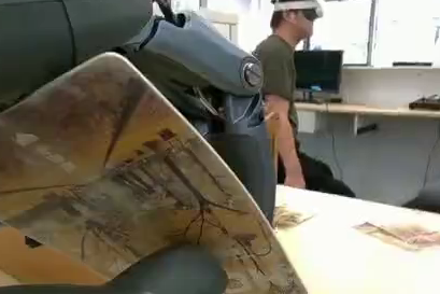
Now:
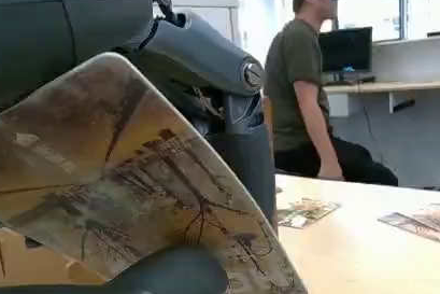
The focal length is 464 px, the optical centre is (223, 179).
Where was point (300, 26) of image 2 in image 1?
[277, 42]
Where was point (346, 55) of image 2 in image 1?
[317, 75]
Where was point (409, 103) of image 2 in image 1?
[372, 127]
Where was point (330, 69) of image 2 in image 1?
[301, 87]
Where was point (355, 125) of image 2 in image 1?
[320, 142]
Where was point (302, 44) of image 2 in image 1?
[278, 60]
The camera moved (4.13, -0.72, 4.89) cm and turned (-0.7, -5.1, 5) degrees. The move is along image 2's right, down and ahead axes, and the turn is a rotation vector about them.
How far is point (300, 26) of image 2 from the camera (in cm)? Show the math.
In image 1: (277, 42)
Lens distortion: small
Corrected for the turn = (277, 42) rotated by (0.7, 5.1, -5) degrees = (307, 28)
Parallax in x = 307 - 300 = 7 px, too small to triangulate
Depth by eye ≈ 185.5 cm
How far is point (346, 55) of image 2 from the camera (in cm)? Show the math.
In image 1: (317, 75)
Lens distortion: small
Corrected for the turn = (317, 75) rotated by (0.7, 5.1, -5) degrees = (351, 57)
Parallax in x = 351 - 346 = 5 px, too small to triangulate
Depth by eye ≈ 246.8 cm
